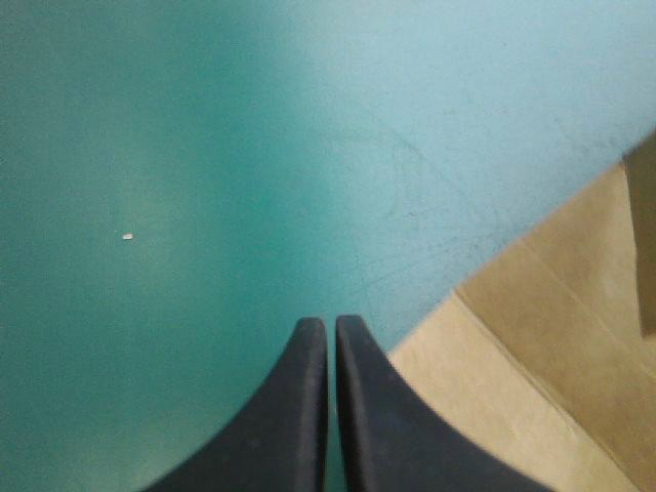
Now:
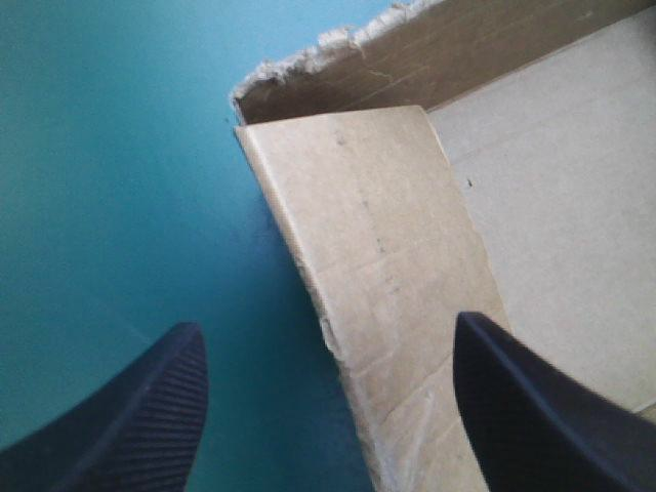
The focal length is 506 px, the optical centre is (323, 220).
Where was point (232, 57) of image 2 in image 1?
[515, 13]
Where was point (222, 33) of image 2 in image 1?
[510, 0]
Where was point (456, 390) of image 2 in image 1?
on the gripper
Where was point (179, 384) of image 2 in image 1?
on the gripper
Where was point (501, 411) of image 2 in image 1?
on the gripper
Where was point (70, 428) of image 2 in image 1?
on the gripper
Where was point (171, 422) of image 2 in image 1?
on the gripper
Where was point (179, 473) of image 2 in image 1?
on the gripper
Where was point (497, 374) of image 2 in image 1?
on the gripper
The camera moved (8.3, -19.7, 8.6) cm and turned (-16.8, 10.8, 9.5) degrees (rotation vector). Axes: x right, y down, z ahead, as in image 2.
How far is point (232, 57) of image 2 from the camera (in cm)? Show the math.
Match in image 1: (515, 13)
Lens distortion: small
Corrected for the turn = (515, 13) rotated by (16.8, -10.8, -9.5) degrees = (383, -200)
Disparity in y = -200 − 57 = -257 px
Pixels from centre = -200 − 220 = -420 px
Depth = (focal length × move down − pixels from centre × move ahead) ÷ disparity = (506 × (-19.7) − (-420) × 8.6) ÷ (-257) = (-9968.2 − (-3612)) ÷ (-257) = -6356.2 ÷ (-257) = 24.7 cm
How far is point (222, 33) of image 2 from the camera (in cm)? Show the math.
Match in image 1: (510, 0)
Lens distortion: small
Corrected for the turn = (510, 0) rotated by (16.8, -10.8, -9.5) degrees = (376, -218)
Disparity in y = -218 − 33 = -251 px
Pixels from centre = -218 − 220 = -438 px
Depth = (focal length × move down − pixels from centre × move ahead) ÷ disparity = (506 × (-19.7) − (-438) × 8.6) ÷ (-251) = (-9968.2 − (-3766.8)) ÷ (-251) = -6201.4 ÷ (-251) = 24.7 cm
